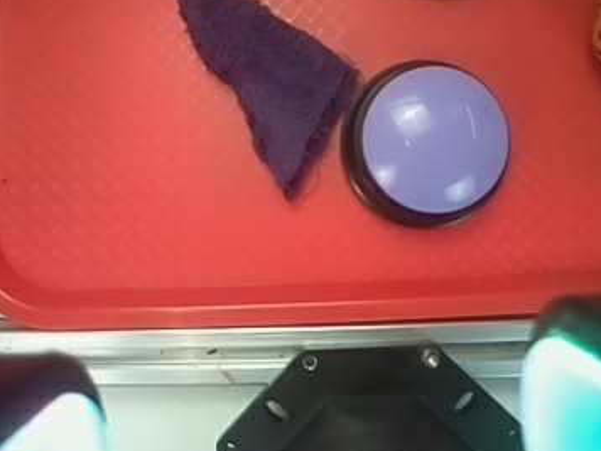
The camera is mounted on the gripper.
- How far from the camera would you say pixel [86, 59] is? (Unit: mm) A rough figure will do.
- 300 millimeters.
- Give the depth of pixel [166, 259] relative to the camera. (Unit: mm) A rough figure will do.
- 297 millimeters.
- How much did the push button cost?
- Can't tell from the photo.
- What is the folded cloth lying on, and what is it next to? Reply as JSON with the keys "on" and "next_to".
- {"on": "red tray", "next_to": "round push button"}
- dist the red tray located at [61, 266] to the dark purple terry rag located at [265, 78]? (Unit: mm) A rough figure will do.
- 147 millimeters.
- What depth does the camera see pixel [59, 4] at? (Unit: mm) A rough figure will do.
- 301 millimeters.
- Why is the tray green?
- It isn't green; it's red.
